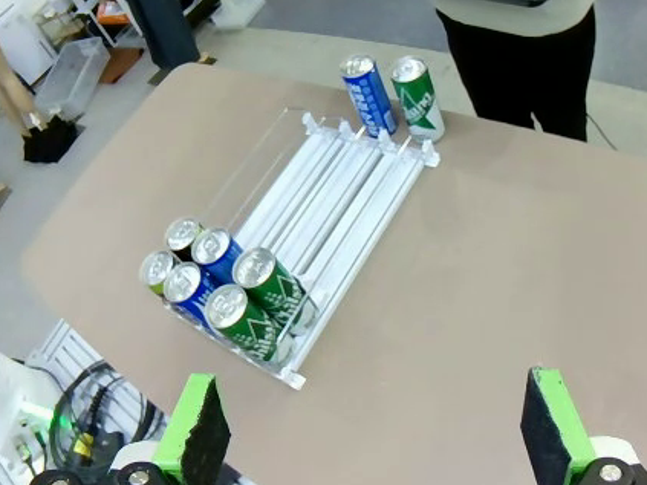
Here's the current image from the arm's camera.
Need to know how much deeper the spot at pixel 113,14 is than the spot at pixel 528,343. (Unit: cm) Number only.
269.5
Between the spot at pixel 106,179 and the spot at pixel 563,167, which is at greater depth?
spot at pixel 106,179
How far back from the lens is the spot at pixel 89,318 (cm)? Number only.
87.1
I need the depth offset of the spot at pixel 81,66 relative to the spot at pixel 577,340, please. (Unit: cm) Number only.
287.1
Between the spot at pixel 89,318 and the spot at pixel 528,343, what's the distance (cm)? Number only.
68.2
